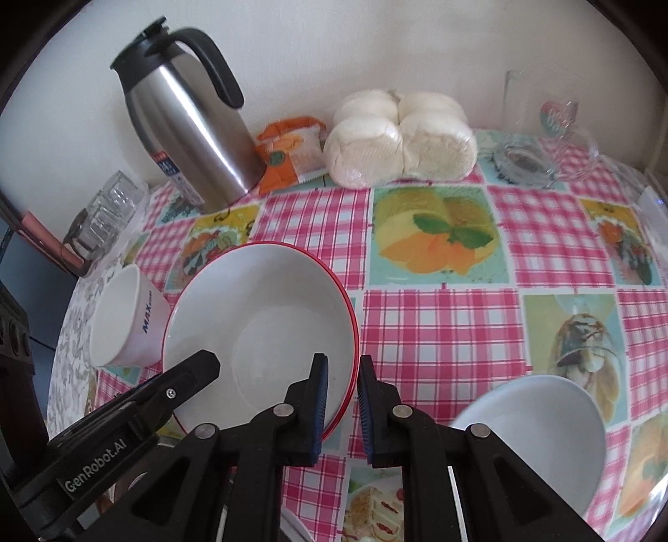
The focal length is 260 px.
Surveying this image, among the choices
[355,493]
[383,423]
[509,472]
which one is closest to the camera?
[509,472]

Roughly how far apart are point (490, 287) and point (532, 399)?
0.098 m

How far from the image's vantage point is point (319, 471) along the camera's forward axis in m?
0.145

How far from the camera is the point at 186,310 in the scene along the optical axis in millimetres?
138

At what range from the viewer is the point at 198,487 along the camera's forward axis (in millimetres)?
42

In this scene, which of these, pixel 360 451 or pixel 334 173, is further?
pixel 334 173

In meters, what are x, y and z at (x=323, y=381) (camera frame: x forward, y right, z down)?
(0.100, -0.006, 0.035)

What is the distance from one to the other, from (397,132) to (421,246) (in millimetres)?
104

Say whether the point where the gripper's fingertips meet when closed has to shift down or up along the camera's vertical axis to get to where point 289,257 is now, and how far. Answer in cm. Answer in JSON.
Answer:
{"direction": "up", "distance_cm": 5.6}

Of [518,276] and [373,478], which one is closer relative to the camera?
[373,478]

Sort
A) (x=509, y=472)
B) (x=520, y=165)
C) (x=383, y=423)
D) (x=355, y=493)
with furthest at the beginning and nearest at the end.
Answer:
(x=520, y=165) → (x=355, y=493) → (x=383, y=423) → (x=509, y=472)

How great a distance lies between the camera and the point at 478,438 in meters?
0.062

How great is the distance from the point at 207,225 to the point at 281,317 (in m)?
0.214

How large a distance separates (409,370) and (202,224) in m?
0.310

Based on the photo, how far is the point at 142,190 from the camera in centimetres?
41.2

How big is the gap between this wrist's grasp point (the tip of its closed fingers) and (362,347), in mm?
52

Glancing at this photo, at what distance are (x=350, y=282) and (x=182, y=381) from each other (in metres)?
0.143

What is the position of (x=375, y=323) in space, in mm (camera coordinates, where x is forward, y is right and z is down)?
(184, 27, 22)

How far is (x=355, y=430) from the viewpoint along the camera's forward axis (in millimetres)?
154

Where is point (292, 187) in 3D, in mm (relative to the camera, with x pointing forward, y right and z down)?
(281, -55, -126)

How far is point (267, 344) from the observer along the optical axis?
17.0 centimetres

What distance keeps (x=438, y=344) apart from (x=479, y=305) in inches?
1.72

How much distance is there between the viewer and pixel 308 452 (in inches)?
2.50

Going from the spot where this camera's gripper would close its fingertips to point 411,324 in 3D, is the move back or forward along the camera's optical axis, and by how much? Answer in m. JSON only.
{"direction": "forward", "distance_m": 0.048}

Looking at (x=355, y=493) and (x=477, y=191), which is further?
(x=477, y=191)

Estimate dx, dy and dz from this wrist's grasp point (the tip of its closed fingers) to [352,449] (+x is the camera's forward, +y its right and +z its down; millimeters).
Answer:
(19, 8, 67)

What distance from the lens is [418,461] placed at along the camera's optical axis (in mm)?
55
